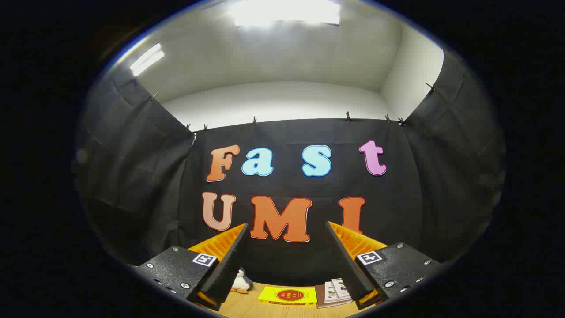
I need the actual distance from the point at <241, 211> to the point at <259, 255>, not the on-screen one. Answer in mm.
358
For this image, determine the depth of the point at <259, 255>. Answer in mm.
713
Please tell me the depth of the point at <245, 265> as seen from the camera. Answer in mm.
683
